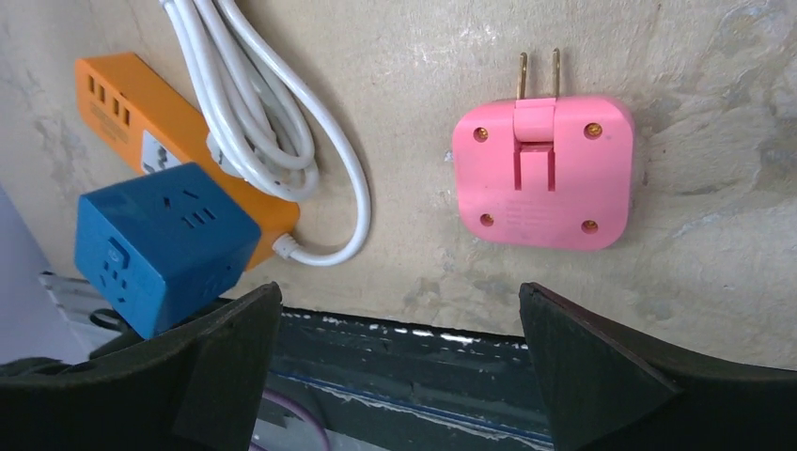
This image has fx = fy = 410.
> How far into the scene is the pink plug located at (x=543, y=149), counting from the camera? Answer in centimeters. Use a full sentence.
Looking through the camera, the pink plug located at (x=543, y=149) is about 15.0 cm away.
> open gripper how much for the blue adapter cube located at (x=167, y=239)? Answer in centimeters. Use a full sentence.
The real width of the blue adapter cube located at (x=167, y=239) is roughly 7.9 cm.
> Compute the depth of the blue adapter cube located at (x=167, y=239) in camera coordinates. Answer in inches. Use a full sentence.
Looking through the camera, the blue adapter cube located at (x=167, y=239) is about 7.4 in away.
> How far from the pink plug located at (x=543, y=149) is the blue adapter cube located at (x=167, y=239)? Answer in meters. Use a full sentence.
The direct distance between the blue adapter cube located at (x=167, y=239) and the pink plug located at (x=543, y=149) works out to 0.169 m.
